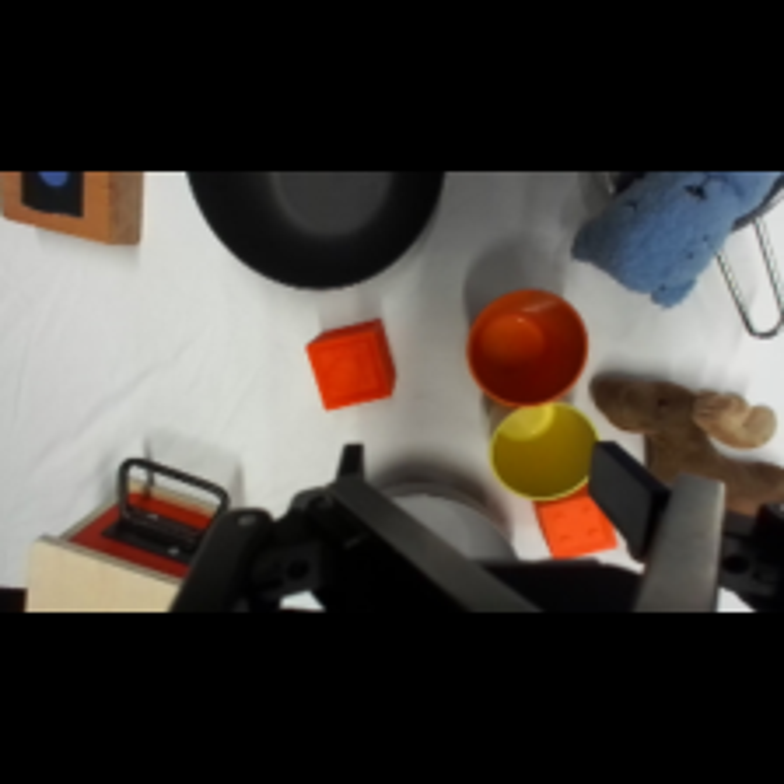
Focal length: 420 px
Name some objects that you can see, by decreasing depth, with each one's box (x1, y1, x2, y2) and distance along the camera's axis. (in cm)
1. red block: [536, 490, 620, 560], 37.6 cm
2. yellow cup: [490, 402, 598, 500], 36.9 cm
3. orange cup: [469, 290, 588, 406], 36.5 cm
4. black pan: [189, 172, 444, 290], 34.9 cm
5. wooden box: [28, 486, 214, 612], 33.7 cm
6. red block: [308, 322, 396, 410], 33.6 cm
7. brown plush toy: [592, 378, 784, 518], 33.4 cm
8. wooden box: [0, 172, 144, 245], 32.2 cm

